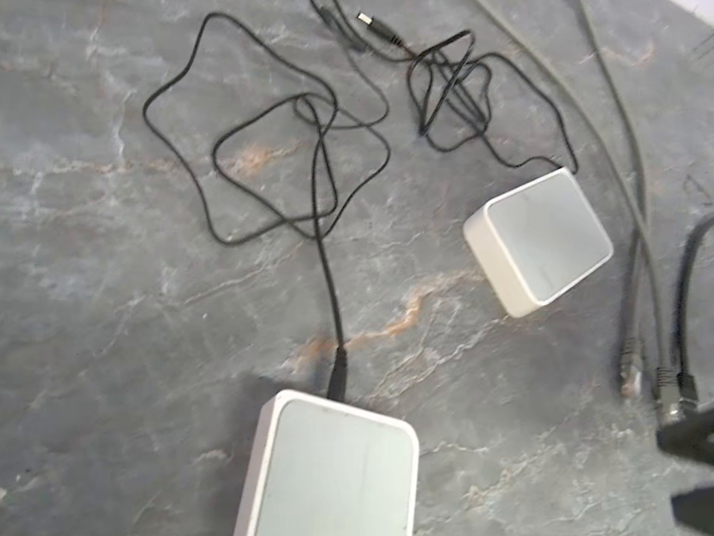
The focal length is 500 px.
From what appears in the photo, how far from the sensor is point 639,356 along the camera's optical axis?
0.34m

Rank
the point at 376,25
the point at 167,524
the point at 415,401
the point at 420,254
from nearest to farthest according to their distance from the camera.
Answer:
the point at 167,524, the point at 415,401, the point at 420,254, the point at 376,25

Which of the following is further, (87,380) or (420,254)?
(420,254)

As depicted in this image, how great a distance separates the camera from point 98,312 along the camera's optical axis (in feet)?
0.70

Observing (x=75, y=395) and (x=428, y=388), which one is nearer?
(x=75, y=395)

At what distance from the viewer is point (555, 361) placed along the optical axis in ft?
1.03

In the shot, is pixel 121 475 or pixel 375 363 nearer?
pixel 121 475

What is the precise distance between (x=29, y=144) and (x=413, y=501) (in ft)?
0.71

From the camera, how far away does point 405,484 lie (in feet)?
0.71

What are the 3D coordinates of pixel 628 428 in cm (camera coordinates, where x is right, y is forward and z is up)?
(18.3, 32.0, -10.1)

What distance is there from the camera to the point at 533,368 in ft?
1.00

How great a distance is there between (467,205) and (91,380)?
235 millimetres

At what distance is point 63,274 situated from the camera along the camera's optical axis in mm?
212

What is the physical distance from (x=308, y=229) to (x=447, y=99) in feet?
0.52

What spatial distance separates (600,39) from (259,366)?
0.48 metres

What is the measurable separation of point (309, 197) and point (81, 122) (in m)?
0.11

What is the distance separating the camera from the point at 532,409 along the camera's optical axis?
0.29 metres

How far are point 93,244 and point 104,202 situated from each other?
2.0cm

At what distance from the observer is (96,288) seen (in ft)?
0.71

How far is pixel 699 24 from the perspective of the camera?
683 millimetres

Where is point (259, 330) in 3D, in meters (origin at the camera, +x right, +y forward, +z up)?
(-0.045, 0.238, -0.028)

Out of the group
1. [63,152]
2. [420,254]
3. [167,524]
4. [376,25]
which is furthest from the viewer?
[376,25]

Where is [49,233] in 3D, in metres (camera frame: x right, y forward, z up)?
(-0.124, 0.216, 0.012)
